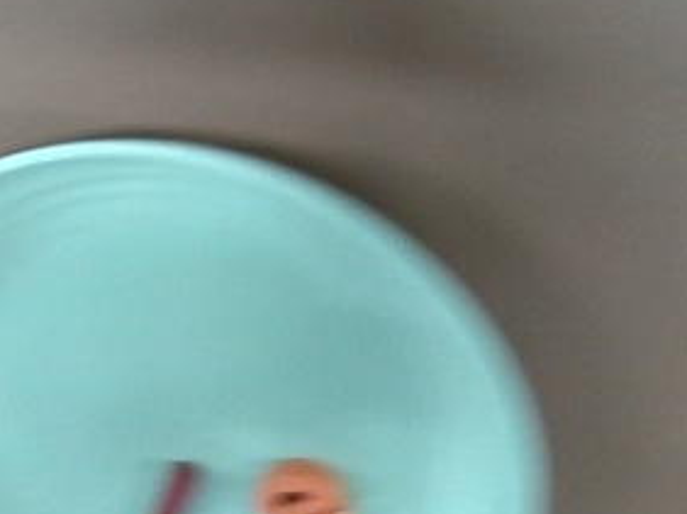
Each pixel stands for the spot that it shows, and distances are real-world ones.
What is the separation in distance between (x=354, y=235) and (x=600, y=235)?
2.38 inches

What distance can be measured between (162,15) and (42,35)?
0.030 metres

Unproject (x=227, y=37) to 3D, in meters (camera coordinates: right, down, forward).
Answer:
(-0.027, -0.051, 0.222)

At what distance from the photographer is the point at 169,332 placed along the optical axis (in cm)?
24.6

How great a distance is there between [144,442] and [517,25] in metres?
0.146

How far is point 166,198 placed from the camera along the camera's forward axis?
22.7cm

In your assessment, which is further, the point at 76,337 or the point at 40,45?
the point at 76,337

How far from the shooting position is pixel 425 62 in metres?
0.223

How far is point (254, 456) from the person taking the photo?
0.858ft

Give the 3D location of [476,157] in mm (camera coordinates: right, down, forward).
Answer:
(30, -23, 231)

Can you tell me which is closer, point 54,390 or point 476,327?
point 476,327

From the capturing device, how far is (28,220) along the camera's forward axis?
9.07 inches

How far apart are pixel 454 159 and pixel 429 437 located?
0.238ft

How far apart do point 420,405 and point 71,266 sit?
97 millimetres

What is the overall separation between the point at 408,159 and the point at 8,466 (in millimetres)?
148

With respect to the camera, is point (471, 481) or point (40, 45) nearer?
point (40, 45)

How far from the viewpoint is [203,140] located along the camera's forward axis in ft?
0.760

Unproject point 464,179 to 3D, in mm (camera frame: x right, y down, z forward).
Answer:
(28, -18, 233)

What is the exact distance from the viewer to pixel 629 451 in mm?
261

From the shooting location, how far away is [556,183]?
0.764ft

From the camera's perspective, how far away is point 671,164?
23.0 cm
